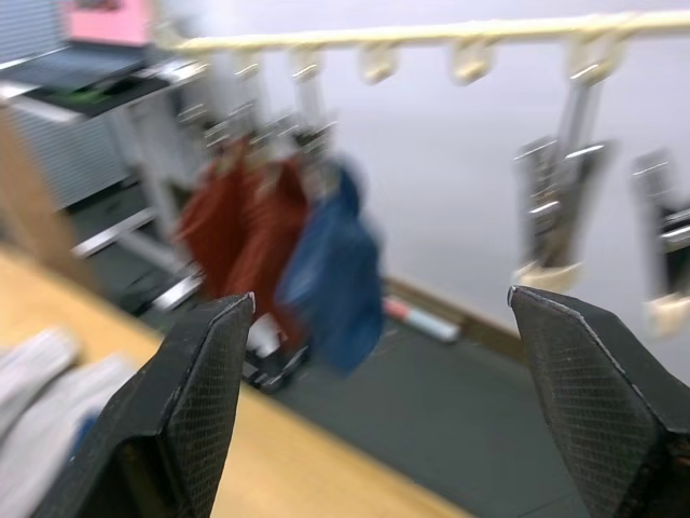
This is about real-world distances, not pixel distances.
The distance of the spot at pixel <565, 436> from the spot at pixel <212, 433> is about 7 cm.
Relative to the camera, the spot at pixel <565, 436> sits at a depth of 8 cm.
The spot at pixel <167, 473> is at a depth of 6 cm.
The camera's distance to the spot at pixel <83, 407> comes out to 33 cm.
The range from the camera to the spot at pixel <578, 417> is 8 cm.
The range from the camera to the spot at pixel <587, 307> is 8 cm.
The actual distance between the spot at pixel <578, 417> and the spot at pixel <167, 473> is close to 7 cm.
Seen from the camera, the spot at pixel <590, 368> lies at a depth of 7 cm.
